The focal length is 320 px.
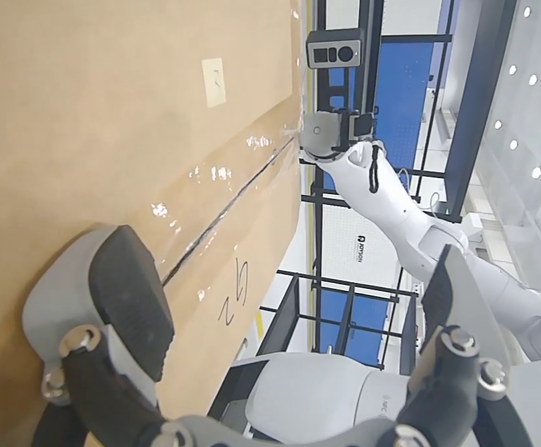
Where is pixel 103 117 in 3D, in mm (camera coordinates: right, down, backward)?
(-50, -32, -98)

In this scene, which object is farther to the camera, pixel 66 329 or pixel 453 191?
pixel 453 191

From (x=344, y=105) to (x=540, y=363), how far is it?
476mm

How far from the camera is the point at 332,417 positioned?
475mm

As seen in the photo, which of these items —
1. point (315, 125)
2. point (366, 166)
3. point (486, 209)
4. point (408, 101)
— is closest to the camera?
point (315, 125)

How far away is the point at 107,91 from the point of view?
9.7 centimetres

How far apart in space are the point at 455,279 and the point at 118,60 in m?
0.13

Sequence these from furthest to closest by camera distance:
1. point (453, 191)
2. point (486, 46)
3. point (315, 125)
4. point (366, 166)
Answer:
point (453, 191) → point (486, 46) → point (366, 166) → point (315, 125)

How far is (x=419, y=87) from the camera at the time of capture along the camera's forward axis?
106.03 inches

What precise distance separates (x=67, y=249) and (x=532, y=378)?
0.57 meters

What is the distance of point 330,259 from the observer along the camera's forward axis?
3.78m

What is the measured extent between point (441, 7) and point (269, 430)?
3062 mm

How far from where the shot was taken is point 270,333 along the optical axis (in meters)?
1.54

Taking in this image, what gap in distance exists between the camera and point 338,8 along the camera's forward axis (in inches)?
103.92

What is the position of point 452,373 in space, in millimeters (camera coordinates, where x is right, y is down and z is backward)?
(43, 35, -71)

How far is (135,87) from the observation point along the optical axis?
0.359ft

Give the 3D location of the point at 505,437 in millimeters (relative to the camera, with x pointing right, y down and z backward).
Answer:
(52, 48, -64)

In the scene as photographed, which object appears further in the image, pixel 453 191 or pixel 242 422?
pixel 453 191

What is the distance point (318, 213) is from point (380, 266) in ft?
3.15

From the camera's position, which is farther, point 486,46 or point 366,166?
point 486,46

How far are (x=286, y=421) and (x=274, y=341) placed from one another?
111.7 centimetres

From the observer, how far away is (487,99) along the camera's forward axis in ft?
2.64

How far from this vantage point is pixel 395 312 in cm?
345.5
